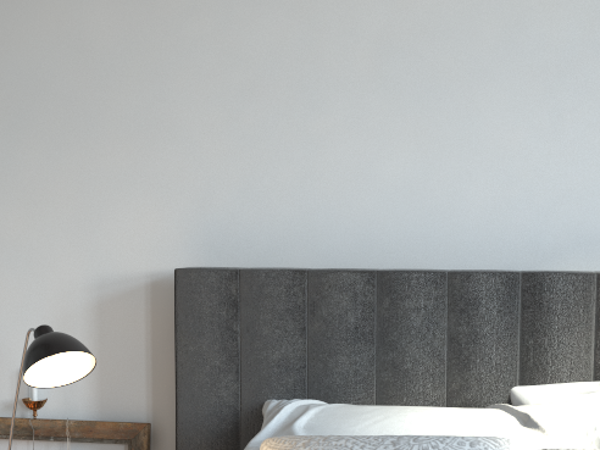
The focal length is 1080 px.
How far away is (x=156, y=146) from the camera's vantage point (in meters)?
2.85

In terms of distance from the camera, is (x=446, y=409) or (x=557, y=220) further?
(x=557, y=220)

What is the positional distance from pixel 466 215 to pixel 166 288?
800mm

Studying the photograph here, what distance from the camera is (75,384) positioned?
289cm

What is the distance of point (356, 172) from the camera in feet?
9.02

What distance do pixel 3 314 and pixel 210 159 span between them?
72 cm

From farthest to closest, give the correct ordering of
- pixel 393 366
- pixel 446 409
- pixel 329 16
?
pixel 329 16, pixel 393 366, pixel 446 409

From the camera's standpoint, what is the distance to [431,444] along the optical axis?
2.01m

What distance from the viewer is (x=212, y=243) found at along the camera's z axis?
2818 millimetres

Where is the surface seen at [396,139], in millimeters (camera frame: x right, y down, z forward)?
(241, -210, 2731)

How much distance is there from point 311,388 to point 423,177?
0.59m

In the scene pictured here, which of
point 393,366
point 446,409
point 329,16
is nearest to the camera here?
point 446,409

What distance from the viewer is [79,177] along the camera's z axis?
2.89 m

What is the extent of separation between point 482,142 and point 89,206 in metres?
1.03

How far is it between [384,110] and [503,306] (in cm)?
58

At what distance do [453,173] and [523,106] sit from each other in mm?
232

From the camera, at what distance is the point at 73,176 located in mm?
2891

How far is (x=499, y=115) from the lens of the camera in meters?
2.68

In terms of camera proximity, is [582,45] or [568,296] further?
[582,45]

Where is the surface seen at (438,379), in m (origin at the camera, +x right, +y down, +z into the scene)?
(0.33, 0.37, 2.54)

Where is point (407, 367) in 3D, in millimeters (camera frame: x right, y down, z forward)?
(257, 339, 2555)

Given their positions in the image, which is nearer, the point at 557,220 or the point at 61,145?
the point at 557,220

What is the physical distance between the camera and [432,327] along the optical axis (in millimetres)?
2547
